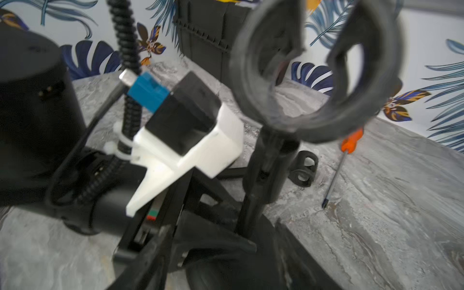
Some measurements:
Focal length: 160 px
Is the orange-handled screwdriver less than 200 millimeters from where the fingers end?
No
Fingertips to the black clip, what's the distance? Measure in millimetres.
201 millimeters
